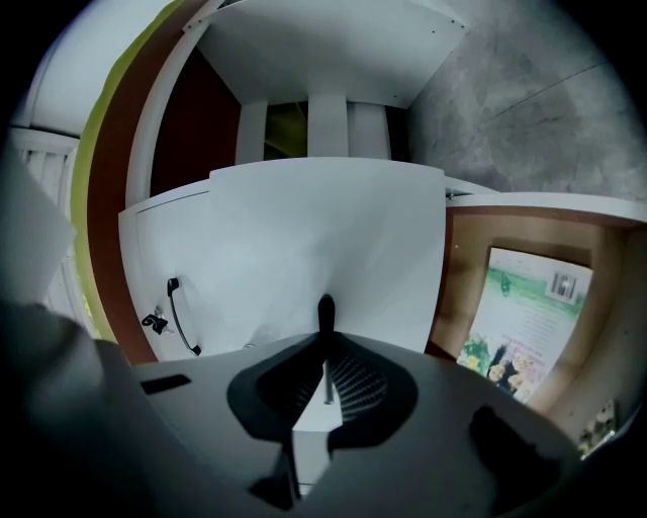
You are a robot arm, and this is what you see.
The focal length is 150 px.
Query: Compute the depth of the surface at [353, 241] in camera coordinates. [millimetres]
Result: 136 millimetres.
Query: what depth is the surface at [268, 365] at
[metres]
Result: 0.060 metres.
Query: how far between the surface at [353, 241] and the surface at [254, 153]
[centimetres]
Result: 60.5 centimetres.
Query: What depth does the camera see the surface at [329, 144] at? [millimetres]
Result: 478 millimetres.
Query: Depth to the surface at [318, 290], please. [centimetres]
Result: 14.4 centimetres.
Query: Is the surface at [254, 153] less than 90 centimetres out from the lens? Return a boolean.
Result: True
